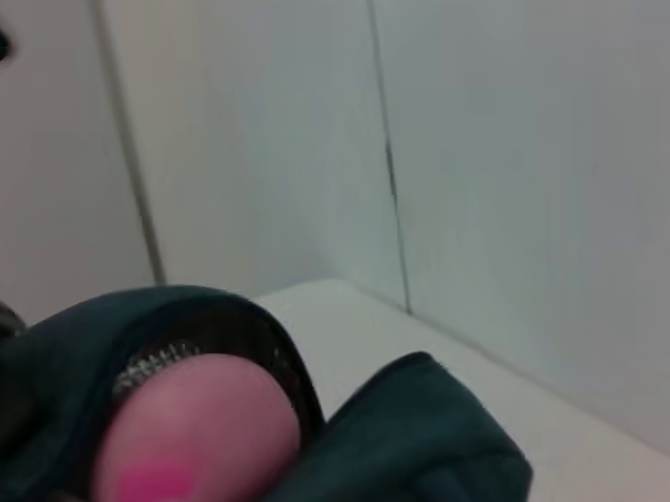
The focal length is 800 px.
Q1. Compute the depth of the surface at (126, 4) in camera coordinates. Reply in plain English.
A1. It's roughly 120.7 centimetres from the lens.

Q2. Compute the depth of the surface at (285, 25) in camera coordinates. Reply in plain English.
A2. It's roughly 75.1 centimetres from the lens.

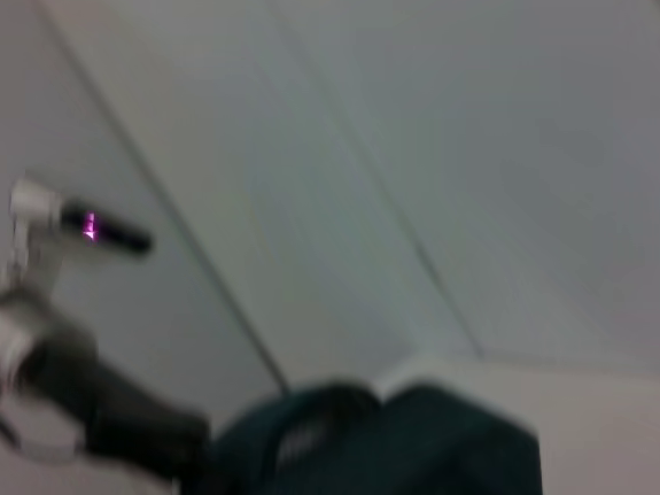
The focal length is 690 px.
Q3. Compute the depth of the surface at (116, 312) in camera coordinates. Reply in plain English.
A3. It's roughly 151.8 centimetres from the lens.

Q4. Compute the depth of the surface at (165, 141) in camera coordinates. Reply in plain English.
A4. It's roughly 123.4 centimetres from the lens.

